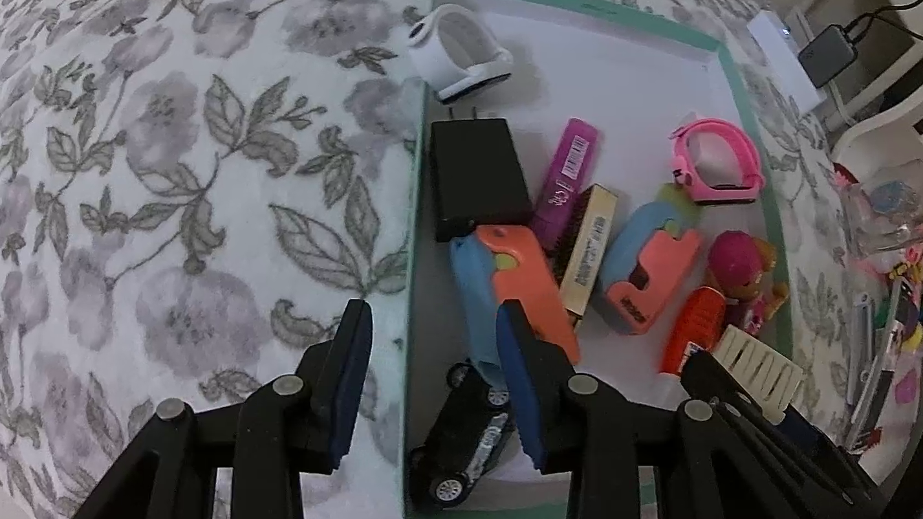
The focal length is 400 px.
Q1. Can the camera see the black toy car right now?
A1. yes

Q2. Give a pixel on a purple tube, and its distance along the optical axis in inches.
A2. column 565, row 171, 7.7 inches

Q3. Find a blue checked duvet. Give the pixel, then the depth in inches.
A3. I'd need a view that shows the blue checked duvet, and this one doesn't.

